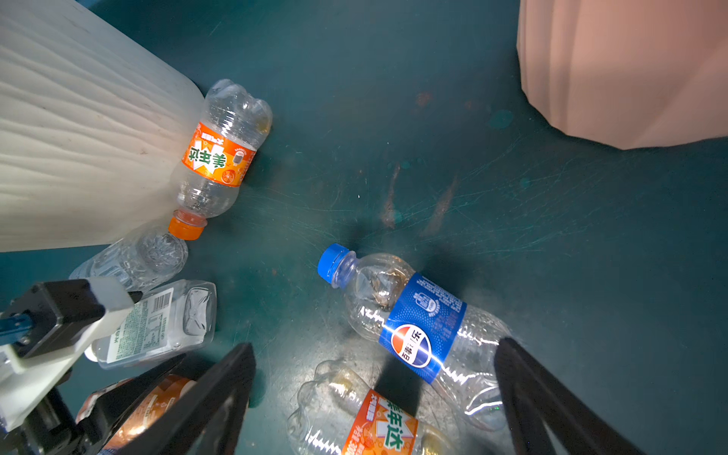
- Across the image, toward the orange-capped bottle at 218,157, which way does the blue-labelled bottle at 417,327 need to go? Left or right?
= left
- As seen in the frame, should the orange-capped bottle at 218,157 be carried up or down to reach the blue-labelled bottle at 417,327?
= down
- With respect to the blue-labelled bottle at 417,327, where is the orange-capped bottle at 218,157 in depth from the camera: farther or closer?
= farther
